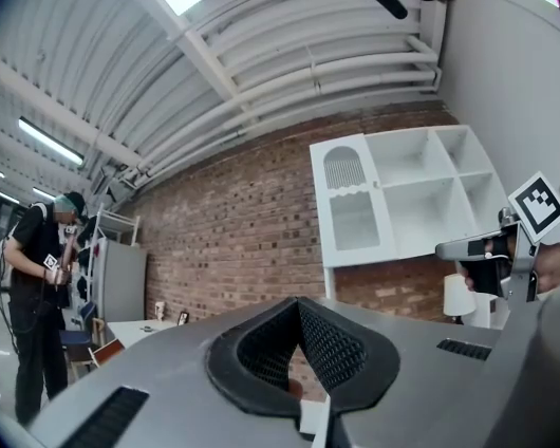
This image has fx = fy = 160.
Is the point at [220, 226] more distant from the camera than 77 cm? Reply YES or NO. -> YES
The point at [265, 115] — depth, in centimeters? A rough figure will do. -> 131 cm
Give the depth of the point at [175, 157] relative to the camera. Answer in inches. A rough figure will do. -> 66 in
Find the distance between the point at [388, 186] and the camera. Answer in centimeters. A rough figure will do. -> 61 cm
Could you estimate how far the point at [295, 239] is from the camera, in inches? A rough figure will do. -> 42 in
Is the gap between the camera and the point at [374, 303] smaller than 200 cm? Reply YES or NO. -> YES
